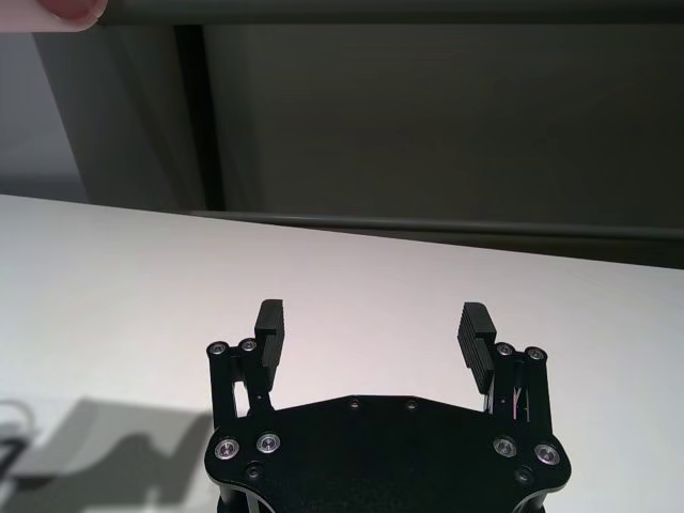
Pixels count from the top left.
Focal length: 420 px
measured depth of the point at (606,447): 244 millimeters
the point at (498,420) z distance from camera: 113 millimeters
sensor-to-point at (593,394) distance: 278 millimeters
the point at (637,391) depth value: 279 millimeters
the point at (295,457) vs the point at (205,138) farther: The point at (205,138)
